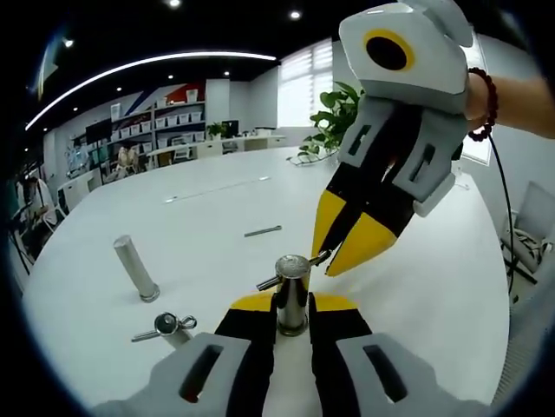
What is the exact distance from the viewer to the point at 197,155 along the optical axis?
2499 mm

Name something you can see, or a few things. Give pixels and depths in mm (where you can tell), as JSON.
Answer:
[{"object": "upright metal pin", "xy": [293, 282], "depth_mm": 95}, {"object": "cotter pin", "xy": [270, 281]}]

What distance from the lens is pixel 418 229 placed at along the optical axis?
9.74 inches

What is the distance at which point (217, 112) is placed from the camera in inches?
170.97

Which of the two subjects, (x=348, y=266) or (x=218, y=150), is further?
(x=218, y=150)

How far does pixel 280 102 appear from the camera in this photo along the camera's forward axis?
3758mm

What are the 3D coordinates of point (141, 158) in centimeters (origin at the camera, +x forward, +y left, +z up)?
(346.1, 386.1, 139.3)

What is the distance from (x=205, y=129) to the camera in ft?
14.022

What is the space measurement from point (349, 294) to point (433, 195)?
11.4 cm

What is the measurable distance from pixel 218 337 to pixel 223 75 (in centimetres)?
599.6

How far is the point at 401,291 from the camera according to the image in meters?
0.144

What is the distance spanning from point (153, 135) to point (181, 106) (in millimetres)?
1089

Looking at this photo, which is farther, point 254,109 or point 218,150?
point 254,109

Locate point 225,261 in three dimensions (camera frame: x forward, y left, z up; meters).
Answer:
(0.188, 0.071, -0.055)

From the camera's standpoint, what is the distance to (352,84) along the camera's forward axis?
83.88 inches

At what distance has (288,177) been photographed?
49.4 centimetres

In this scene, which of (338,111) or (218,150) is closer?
(338,111)

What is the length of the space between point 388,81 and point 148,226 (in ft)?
1.185
